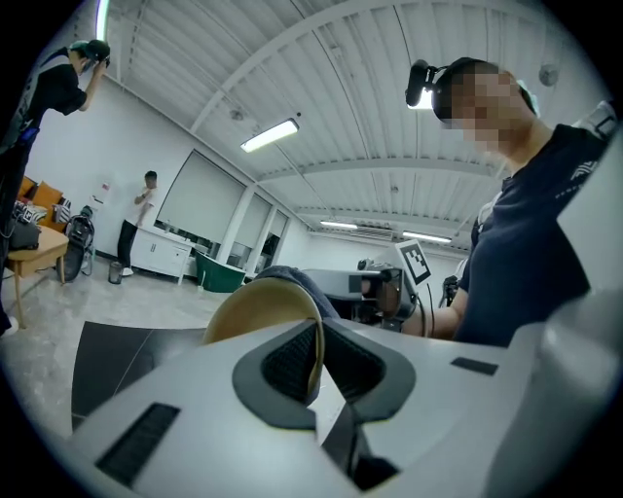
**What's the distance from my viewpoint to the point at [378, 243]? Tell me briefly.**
That's 4.45m.

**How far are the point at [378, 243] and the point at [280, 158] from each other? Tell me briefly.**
roughly 3.64m

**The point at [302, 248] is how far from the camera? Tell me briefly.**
Looks like 5.58m.

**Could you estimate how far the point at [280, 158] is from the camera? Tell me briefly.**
Approximately 2.64m.

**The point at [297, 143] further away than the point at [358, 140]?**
Yes

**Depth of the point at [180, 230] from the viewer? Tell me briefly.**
It's about 2.44m away.

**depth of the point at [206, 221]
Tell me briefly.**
I'd say 2.89m.

